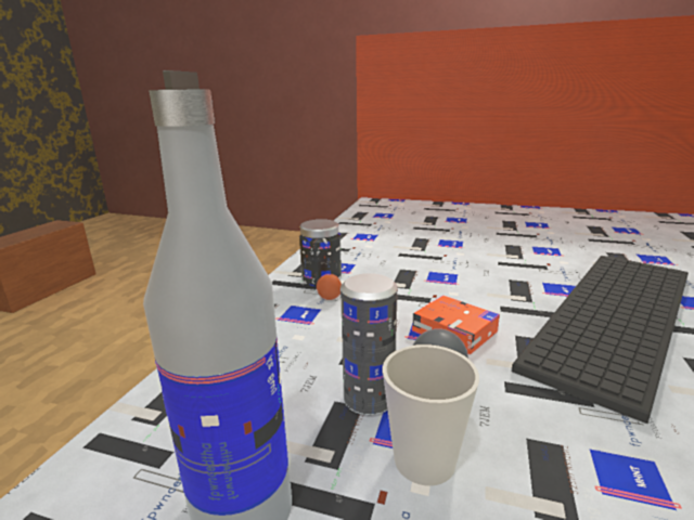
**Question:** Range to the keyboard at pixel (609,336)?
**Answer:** I'd say 518 mm.

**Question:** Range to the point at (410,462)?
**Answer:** I'd say 339 mm.

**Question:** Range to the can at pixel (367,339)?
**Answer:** I'd say 386 mm.

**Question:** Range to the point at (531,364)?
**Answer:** I'd say 472 mm.

